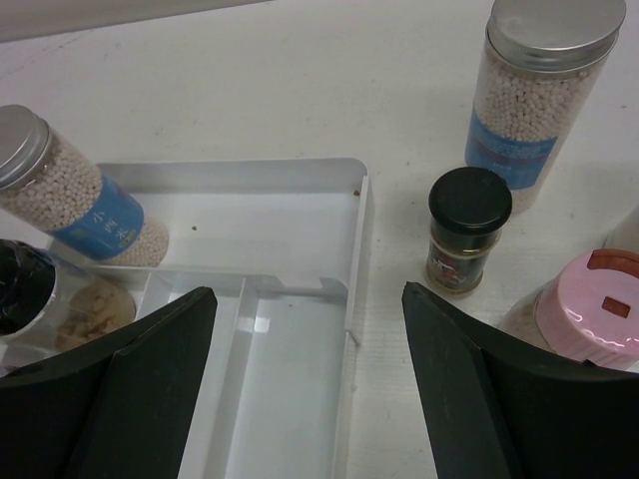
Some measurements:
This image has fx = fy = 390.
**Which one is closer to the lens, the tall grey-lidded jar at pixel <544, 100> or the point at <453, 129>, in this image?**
The tall grey-lidded jar at pixel <544, 100>

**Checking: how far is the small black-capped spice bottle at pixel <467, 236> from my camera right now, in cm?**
19.5cm

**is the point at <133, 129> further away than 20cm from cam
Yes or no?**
Yes

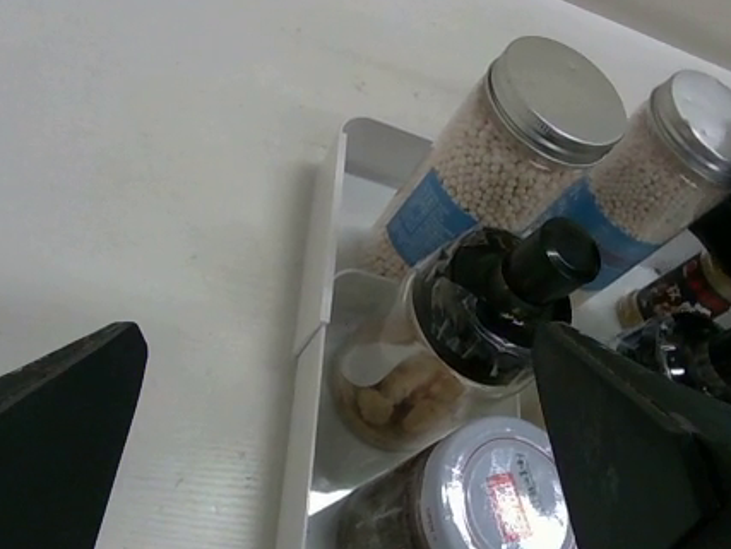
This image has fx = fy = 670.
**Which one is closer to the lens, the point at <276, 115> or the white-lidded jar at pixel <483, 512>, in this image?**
The white-lidded jar at pixel <483, 512>

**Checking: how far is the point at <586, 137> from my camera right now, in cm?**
25.0cm

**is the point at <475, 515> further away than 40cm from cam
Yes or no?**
No

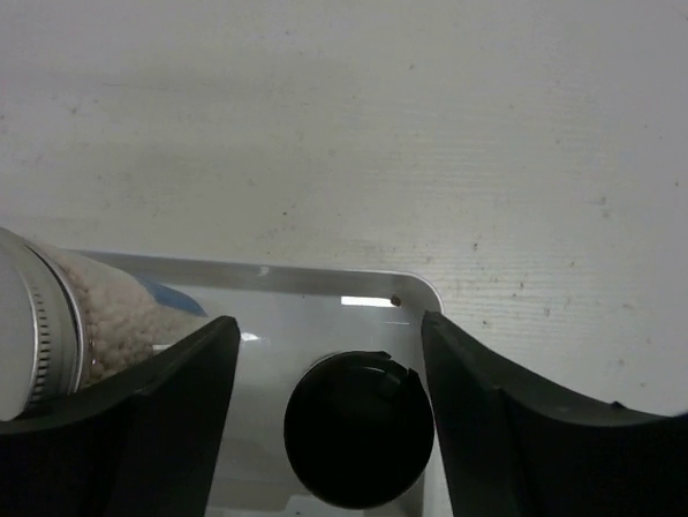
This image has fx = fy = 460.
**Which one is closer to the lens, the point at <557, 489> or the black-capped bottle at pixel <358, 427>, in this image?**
The point at <557, 489>

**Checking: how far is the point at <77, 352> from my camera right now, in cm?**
8.8cm

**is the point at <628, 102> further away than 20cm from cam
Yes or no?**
Yes

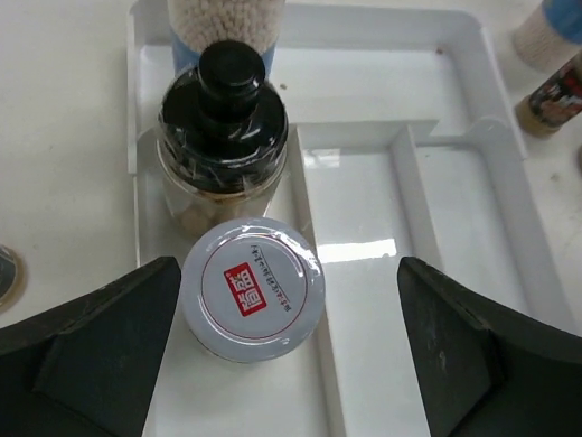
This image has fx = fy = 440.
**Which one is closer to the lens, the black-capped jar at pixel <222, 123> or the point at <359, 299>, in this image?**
The black-capped jar at pixel <222, 123>

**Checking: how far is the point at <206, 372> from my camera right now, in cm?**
25.8cm

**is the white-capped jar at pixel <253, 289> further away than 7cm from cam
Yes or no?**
Yes

